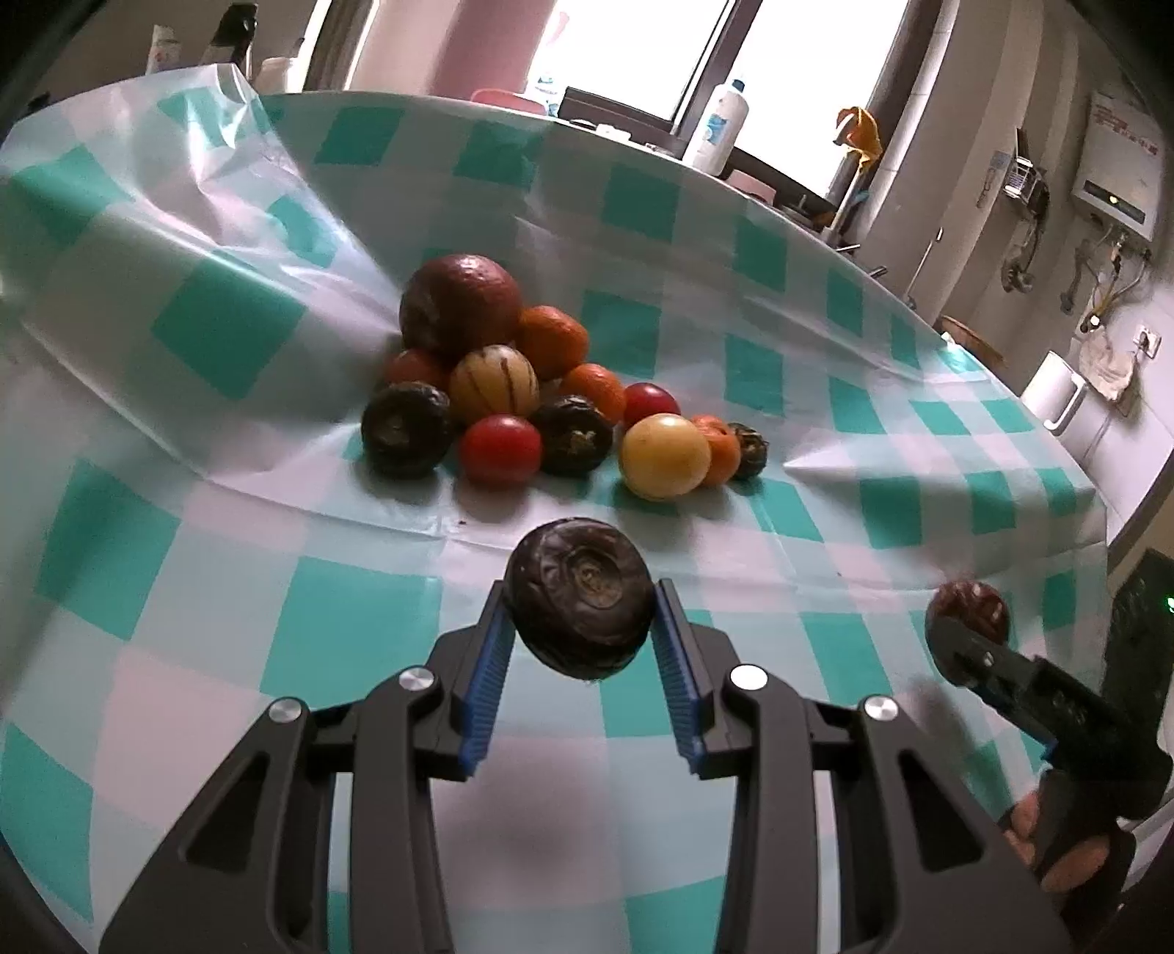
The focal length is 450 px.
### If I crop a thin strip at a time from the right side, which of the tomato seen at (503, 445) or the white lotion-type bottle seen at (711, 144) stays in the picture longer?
the tomato

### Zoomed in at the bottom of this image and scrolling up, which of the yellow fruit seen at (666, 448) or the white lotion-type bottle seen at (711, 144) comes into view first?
the yellow fruit

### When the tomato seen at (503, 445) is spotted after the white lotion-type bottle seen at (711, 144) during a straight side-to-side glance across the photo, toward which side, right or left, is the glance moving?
left

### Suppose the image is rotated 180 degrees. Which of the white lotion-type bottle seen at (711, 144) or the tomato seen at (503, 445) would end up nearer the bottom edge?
the white lotion-type bottle

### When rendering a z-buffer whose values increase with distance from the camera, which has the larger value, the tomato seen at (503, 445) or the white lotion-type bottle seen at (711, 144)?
the white lotion-type bottle

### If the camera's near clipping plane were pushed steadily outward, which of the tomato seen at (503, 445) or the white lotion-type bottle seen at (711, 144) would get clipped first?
the tomato

